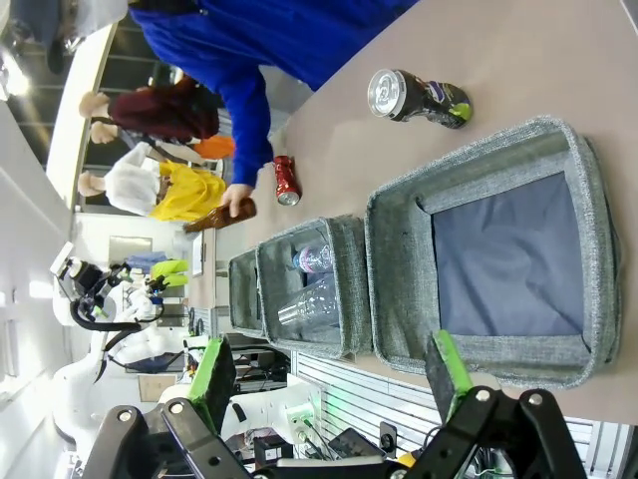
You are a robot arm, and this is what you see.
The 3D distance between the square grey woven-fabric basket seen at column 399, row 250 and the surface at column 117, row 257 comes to 19.1 ft.
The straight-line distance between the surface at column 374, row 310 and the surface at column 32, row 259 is 13.8 ft.
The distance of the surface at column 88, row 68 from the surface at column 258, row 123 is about 16.3 ft.
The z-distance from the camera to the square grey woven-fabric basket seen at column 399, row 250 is 1.6 ft.
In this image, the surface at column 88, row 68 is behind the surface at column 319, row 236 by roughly 10.7 ft.
